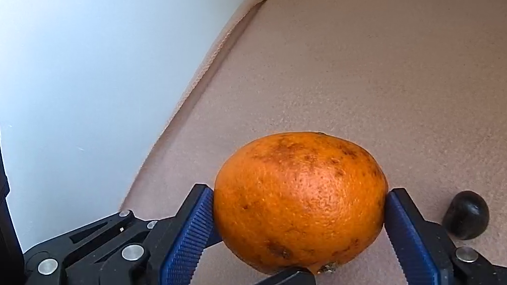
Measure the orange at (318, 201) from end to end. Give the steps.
Real size ≈ 6.2 cm
Endpoints: (213, 203), (384, 201)
Size in the image = √((384 − 213)² + (203 − 201)²) = 171 px
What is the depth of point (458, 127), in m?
0.16
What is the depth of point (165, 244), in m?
0.08
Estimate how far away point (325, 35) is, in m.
0.23
